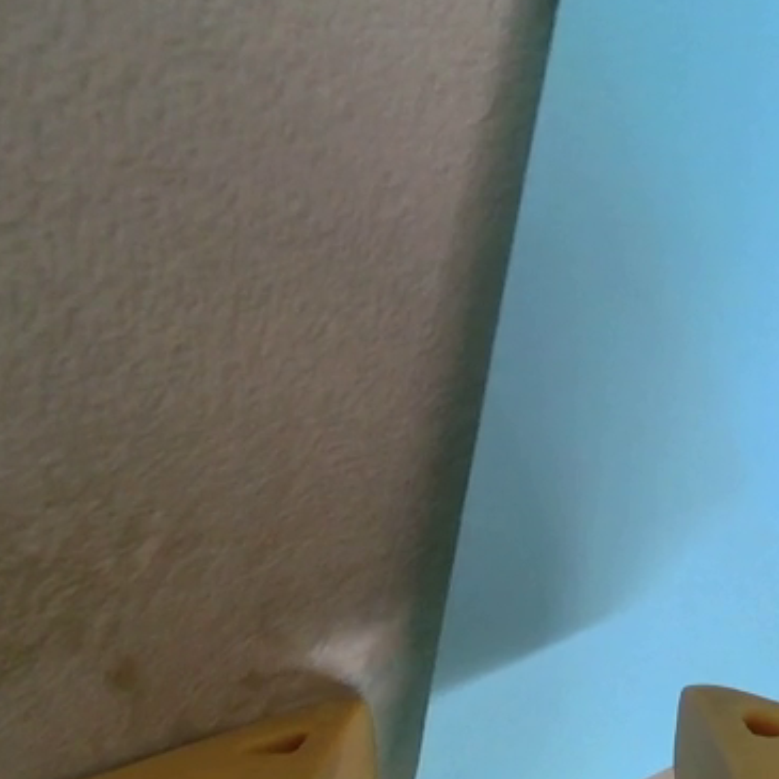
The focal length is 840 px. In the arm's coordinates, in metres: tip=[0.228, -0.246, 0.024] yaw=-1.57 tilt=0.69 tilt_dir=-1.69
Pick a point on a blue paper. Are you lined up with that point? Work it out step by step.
Blue paper: at (771, 94)
Spot straight below the gripper: (466, 674)
Offset right in the picture: about 0.040 m
Offset up in the picture: about 0.063 m
Picture right, in the arm's axes = (cos(yaw), sin(yaw)) = (cos(-1.57), sin(-1.57)) = (0.001, -1.000)
Picture up, in the arm's axes = (-sin(yaw), cos(yaw)) = (1.000, 0.001)
Move = offset right * picture right + offset up * picture up = 0.040 * (0.001, -1.000) + 0.063 * (1.000, 0.001) = (0.063, -0.040) m
Target = tip + move = (0.228, -0.246) + (0.063, -0.040) = (0.291, -0.286) m
Distance to move = sqrt(0.063^2 + (-0.040)^2) = 0.075 m
Lined up (within 0.02 m)? 0.075 >= 0.02, so no
